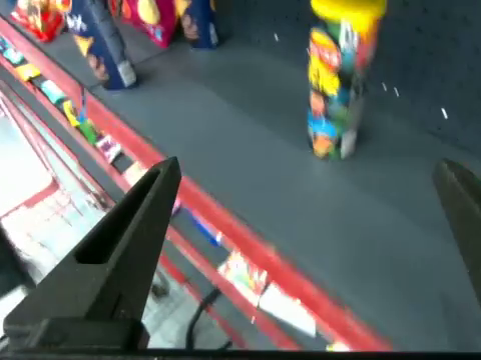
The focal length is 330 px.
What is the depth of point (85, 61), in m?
0.628
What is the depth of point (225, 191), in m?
0.425
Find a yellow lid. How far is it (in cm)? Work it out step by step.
Position in the image: (364, 16)
Endpoints: (319, 17), (382, 17)
Apparent size = 382 - 319 = 63 px
True size ~ 5.7 cm
Distance = focal length * true size / apparent size = 330 * 5.7 / 63 = 29.9 cm
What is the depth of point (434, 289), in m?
0.344
